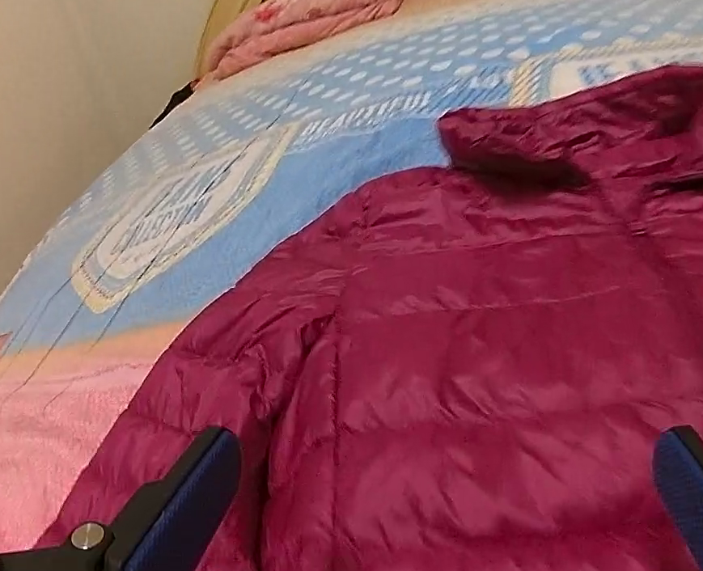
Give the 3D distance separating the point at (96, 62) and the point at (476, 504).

approx. 239.3 cm

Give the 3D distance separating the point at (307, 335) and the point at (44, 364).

approx. 36.2 cm

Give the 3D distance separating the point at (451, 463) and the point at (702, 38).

approx. 64.2 cm

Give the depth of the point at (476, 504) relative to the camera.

approx. 14.8 cm

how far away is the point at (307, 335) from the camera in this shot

approx. 24.8 cm

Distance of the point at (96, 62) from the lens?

approx. 189.6 cm

